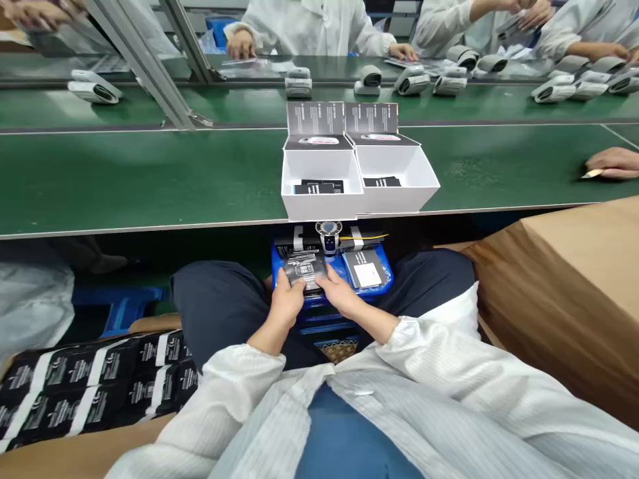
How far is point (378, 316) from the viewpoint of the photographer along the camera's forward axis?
1.101 feet

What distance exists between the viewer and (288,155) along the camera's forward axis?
335 millimetres

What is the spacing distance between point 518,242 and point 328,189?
344 millimetres

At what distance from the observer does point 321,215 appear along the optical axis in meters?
0.35

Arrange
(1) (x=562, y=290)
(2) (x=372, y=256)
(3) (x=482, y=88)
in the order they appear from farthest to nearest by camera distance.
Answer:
(3) (x=482, y=88) → (2) (x=372, y=256) → (1) (x=562, y=290)

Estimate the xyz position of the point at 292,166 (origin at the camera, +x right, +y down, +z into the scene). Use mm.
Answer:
(-46, -171, 363)

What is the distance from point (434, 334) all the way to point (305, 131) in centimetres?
52.5

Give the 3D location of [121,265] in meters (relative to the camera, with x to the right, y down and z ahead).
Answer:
(-0.886, 0.153, 0.975)

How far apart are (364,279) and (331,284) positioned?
4.29 inches

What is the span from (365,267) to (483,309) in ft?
0.96

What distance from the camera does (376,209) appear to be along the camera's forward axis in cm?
36.3

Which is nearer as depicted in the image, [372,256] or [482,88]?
[372,256]

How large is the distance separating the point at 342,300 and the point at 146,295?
98.0 cm

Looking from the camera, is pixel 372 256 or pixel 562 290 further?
pixel 372 256

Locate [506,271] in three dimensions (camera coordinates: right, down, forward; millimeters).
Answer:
(347, 79, 369)

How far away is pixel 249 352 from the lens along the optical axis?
0.955 feet

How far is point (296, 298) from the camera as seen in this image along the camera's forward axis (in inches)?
14.21

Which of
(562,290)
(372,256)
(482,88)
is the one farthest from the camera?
(482,88)

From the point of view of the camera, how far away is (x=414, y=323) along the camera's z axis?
1.022 feet

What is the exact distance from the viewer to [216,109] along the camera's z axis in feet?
2.31

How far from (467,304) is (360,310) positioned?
0.20 m

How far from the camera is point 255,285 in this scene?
1.452 ft
